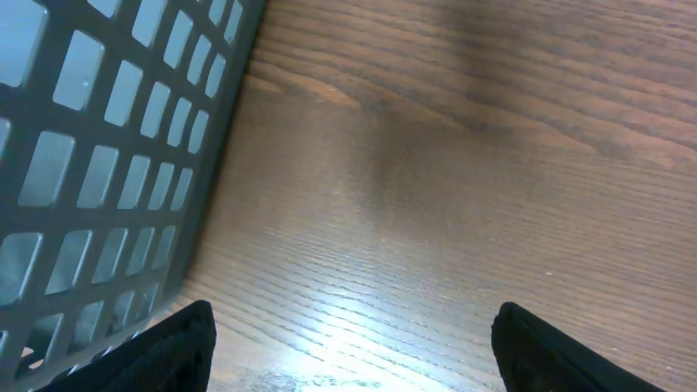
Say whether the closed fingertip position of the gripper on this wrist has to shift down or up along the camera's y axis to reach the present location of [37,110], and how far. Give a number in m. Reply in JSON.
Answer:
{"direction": "up", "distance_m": 0.061}

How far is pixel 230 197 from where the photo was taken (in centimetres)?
26.5

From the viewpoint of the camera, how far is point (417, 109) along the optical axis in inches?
9.86

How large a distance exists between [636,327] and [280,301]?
232mm

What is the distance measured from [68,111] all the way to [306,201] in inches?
6.03

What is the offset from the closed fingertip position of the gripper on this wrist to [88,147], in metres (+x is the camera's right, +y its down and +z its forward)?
(-0.101, -0.053, 0.041)

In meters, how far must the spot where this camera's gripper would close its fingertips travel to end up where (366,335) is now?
0.16

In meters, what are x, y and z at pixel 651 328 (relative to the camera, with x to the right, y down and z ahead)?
(0.187, 0.082, 0.218)

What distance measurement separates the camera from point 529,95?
24.0 centimetres

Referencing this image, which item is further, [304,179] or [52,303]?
[304,179]

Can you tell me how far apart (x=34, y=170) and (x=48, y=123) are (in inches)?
0.65

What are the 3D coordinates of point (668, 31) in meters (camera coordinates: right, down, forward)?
(0.209, -0.109, 0.231)

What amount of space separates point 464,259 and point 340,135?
122 millimetres

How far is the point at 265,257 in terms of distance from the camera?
0.26 meters

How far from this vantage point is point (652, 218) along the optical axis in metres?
0.22

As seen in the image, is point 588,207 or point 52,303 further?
point 588,207

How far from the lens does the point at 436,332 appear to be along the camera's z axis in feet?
0.77

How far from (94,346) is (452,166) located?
0.757ft

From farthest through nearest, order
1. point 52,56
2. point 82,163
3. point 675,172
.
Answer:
point 675,172 → point 82,163 → point 52,56

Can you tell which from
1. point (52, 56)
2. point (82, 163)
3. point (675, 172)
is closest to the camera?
point (52, 56)

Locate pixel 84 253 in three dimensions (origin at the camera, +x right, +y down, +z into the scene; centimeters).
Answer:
(-11.4, 2.4, 14.9)

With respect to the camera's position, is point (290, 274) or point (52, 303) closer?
point (52, 303)

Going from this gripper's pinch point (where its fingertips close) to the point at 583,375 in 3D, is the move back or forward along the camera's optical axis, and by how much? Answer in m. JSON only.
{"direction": "back", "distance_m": 0.035}

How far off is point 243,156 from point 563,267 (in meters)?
0.23

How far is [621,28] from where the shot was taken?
23.5 cm

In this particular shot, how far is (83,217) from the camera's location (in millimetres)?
143

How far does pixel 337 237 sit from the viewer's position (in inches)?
9.88
